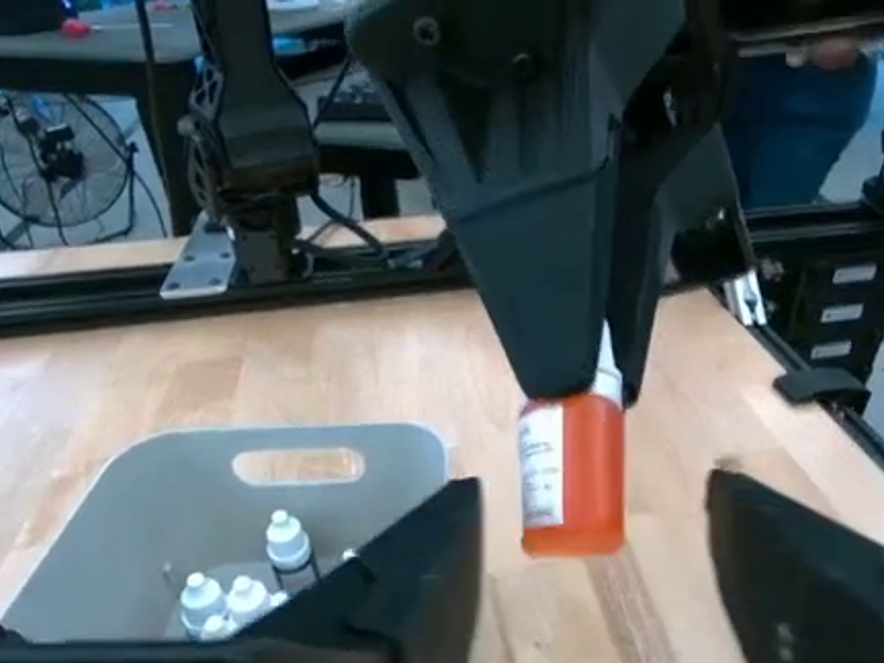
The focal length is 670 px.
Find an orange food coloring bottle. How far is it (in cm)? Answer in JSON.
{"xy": [573, 475], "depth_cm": 10.1}
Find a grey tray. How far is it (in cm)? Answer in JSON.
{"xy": [177, 461], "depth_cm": 28.1}
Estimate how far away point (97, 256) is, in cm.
61.7
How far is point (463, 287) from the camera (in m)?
0.569
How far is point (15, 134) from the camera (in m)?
2.652
